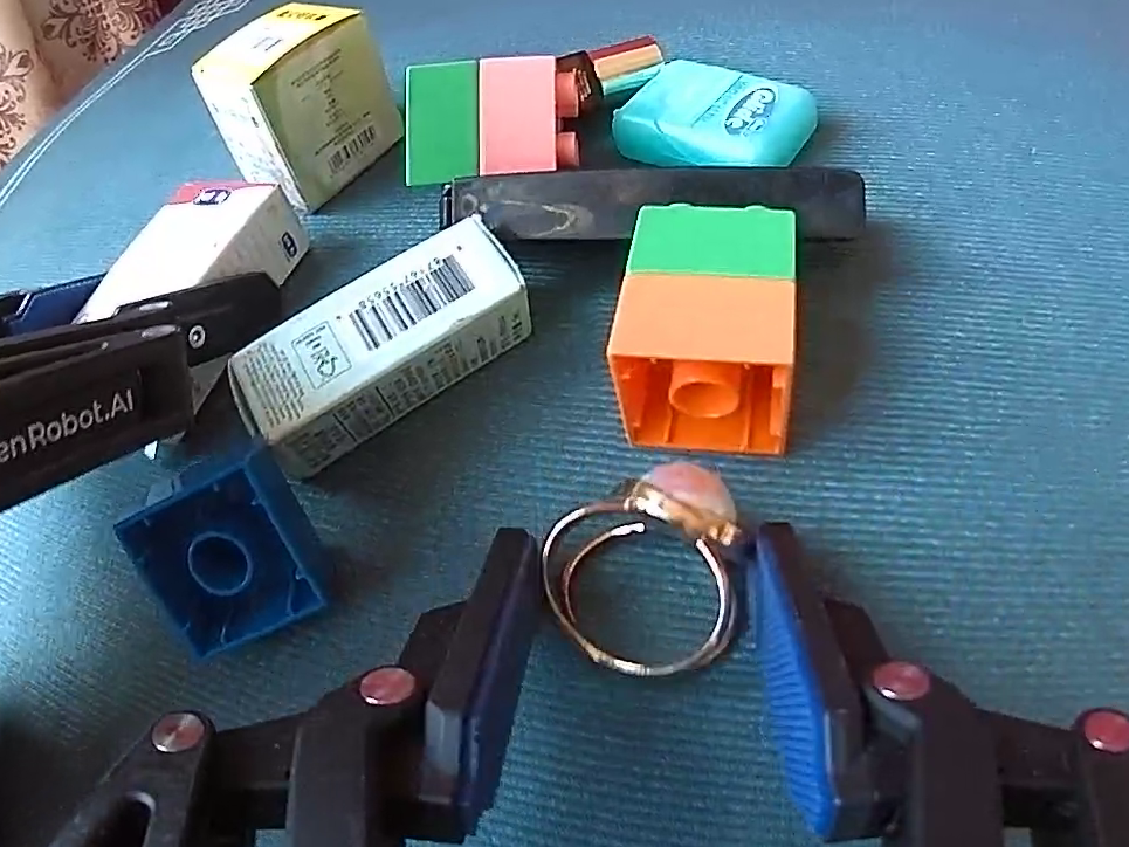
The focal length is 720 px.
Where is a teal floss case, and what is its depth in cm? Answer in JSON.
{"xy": [696, 116], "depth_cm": 18.4}
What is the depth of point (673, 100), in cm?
19.0
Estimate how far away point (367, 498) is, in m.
0.142
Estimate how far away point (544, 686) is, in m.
0.114
